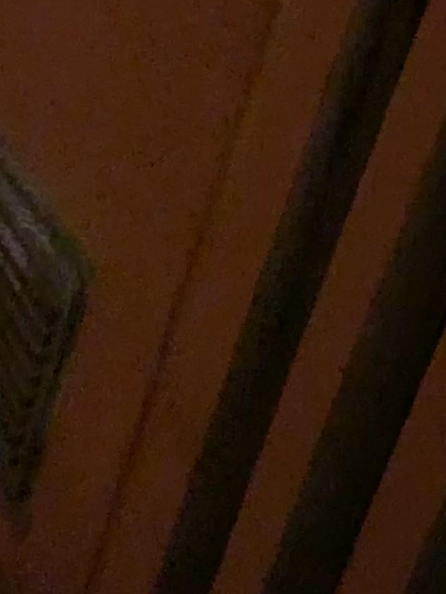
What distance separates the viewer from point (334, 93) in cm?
100

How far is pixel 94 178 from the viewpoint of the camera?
1.31m

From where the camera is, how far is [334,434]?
1022 mm

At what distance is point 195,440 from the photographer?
1.13m

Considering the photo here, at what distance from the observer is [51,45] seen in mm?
1492

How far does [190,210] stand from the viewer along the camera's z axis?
3.73ft

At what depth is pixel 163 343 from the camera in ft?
3.86

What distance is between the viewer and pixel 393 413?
3.40 feet

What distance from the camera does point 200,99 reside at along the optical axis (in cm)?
113

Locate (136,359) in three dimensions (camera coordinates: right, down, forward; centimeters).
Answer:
(-9, 7, 124)

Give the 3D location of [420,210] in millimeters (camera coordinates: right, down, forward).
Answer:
(158, -70, 915)

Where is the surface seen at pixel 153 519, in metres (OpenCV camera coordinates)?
(-0.07, 0.23, 1.18)
